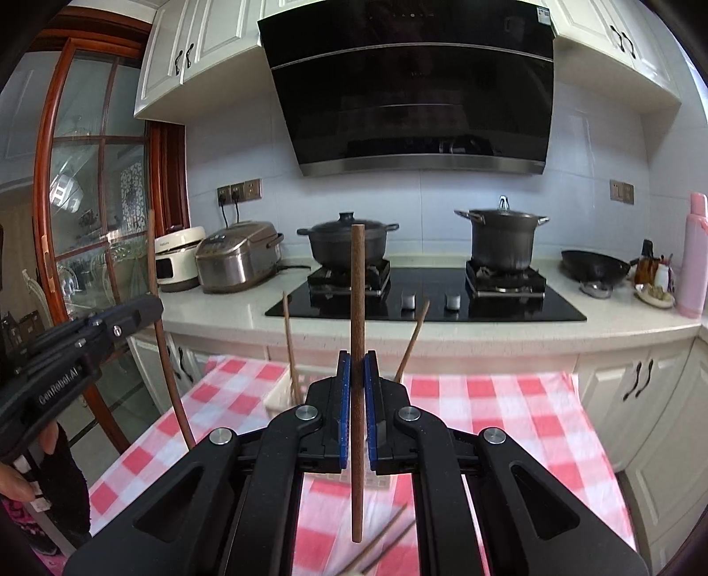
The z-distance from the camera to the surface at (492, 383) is 18.8 inches.
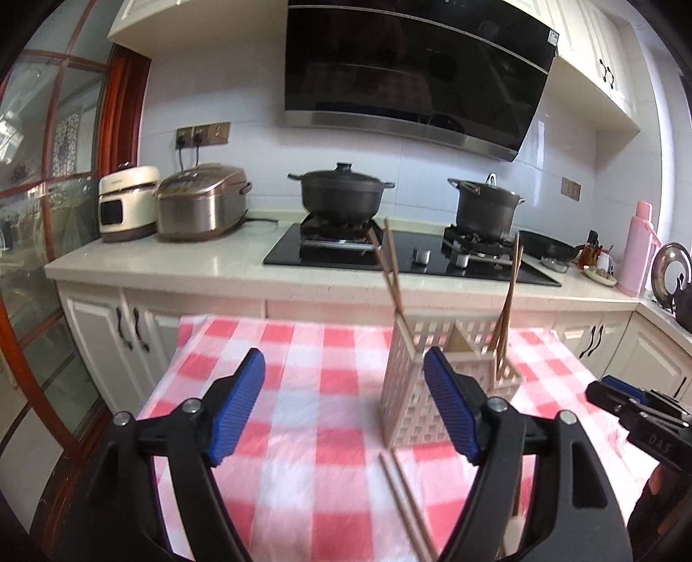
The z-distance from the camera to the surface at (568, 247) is 33.0 inches.
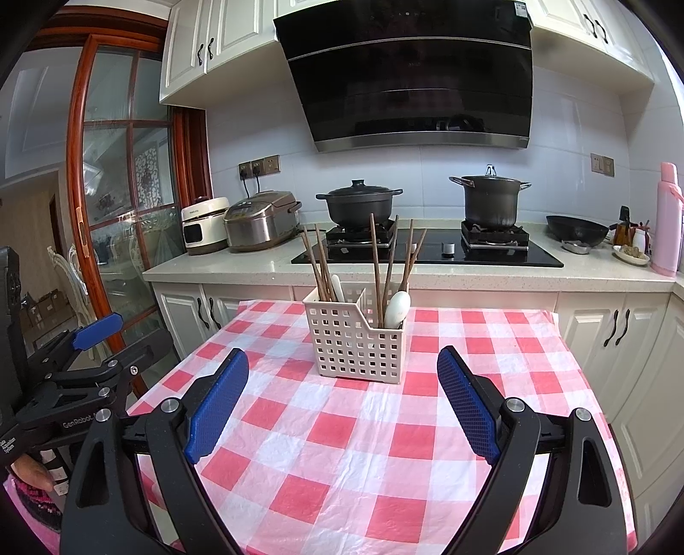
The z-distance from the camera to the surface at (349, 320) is 14.6 inches.
